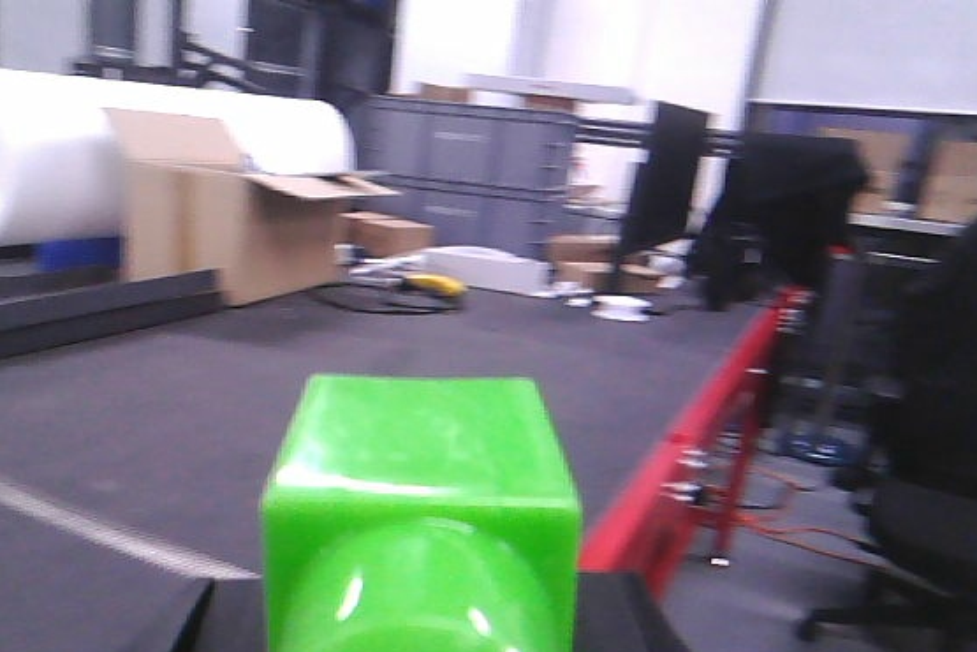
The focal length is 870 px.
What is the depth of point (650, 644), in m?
0.104
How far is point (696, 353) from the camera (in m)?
1.594
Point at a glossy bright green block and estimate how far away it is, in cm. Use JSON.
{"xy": [423, 476], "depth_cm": 9.6}
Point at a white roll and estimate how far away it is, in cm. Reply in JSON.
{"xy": [14, 150], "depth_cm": 158.8}
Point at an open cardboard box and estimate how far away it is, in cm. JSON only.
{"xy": [212, 221], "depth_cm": 158.3}
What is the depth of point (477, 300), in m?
1.914
